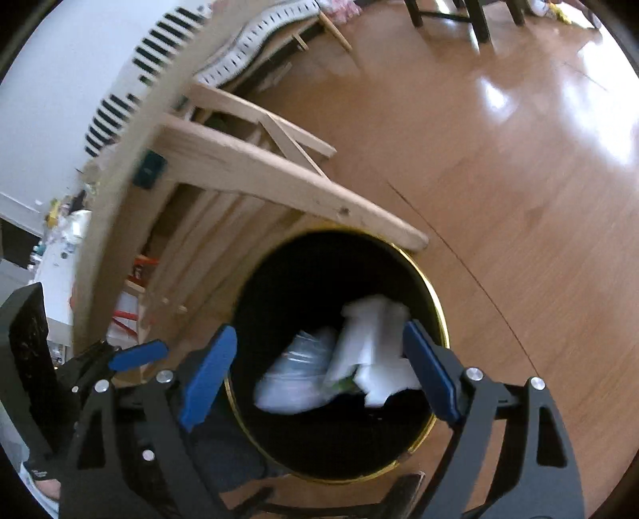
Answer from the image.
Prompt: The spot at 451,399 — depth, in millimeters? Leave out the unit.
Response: 58

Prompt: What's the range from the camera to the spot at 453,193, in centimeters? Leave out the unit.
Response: 42.9

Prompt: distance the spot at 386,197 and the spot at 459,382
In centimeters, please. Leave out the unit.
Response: 49.5

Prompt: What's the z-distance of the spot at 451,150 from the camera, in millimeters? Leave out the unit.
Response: 450

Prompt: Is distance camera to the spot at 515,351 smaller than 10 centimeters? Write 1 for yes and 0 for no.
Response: 0

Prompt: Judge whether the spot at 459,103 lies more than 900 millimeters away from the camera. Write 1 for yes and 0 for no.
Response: 0

